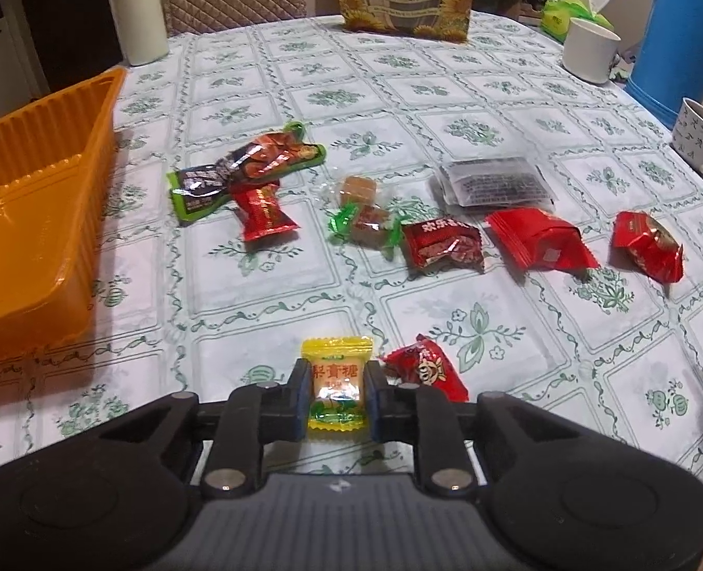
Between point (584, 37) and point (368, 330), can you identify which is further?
point (584, 37)

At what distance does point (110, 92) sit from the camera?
0.779ft

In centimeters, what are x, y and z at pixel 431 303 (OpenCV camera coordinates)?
(4.2, 1.0, 20.4)

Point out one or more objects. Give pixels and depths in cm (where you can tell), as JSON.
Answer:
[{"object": "little red candy", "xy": [425, 369], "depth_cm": 16.2}, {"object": "flowery tablecloth", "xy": [256, 309], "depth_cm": 19.9}, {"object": "yellow candy", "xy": [337, 387]}]

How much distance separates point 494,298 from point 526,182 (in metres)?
0.093

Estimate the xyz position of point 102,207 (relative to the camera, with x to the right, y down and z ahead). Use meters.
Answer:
(-0.182, -0.056, 0.238)

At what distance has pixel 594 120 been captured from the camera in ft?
1.155

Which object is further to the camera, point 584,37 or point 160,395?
point 584,37

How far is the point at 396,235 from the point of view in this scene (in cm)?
21.7

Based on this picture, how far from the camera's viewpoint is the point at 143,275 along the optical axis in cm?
21.1

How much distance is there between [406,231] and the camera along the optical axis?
0.219 m

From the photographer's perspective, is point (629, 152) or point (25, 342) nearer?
point (25, 342)

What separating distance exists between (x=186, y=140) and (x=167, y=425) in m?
0.285

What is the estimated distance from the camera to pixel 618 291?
0.209 m

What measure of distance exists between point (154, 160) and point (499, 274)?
0.275 metres

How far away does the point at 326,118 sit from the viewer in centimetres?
31.5

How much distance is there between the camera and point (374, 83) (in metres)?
0.361
